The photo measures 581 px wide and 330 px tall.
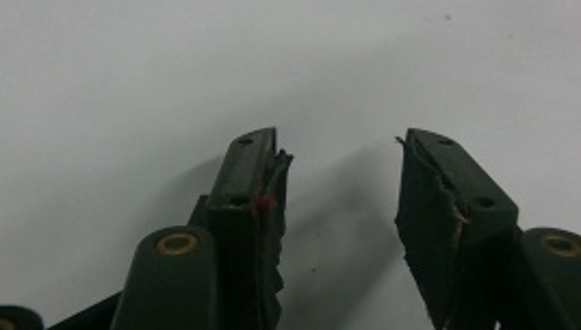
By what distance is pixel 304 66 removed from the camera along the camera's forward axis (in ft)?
0.430

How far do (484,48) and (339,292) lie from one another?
0.270 feet

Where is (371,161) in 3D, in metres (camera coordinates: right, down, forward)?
(0.021, -0.001, 0.120)

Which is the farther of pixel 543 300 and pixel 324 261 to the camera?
pixel 324 261

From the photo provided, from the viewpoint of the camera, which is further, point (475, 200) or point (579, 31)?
point (579, 31)

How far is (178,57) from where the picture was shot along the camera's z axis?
131 millimetres

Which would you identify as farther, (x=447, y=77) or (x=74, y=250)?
(x=447, y=77)

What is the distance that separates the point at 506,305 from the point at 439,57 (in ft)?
0.273

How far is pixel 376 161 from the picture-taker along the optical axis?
0.395ft

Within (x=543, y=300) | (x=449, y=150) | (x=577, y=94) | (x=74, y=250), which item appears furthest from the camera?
(x=577, y=94)

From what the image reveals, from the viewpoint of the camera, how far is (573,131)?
0.126m

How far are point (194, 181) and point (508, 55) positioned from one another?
0.096m

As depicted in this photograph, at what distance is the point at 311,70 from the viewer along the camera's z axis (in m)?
0.130

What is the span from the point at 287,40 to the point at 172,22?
34 millimetres

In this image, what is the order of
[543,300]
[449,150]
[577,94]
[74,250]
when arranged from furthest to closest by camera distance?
[577,94], [74,250], [449,150], [543,300]

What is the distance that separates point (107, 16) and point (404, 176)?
0.319 ft

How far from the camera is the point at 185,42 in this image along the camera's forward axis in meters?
0.133

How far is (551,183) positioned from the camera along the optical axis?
0.120 metres

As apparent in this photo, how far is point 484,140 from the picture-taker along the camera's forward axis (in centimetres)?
12.4

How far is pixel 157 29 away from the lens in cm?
13.4

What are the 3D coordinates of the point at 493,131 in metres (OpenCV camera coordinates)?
(0.054, -0.009, 0.125)

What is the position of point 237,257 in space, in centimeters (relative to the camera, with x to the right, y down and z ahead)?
(-0.8, 1.4, 7.4)

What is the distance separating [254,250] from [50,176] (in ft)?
0.227
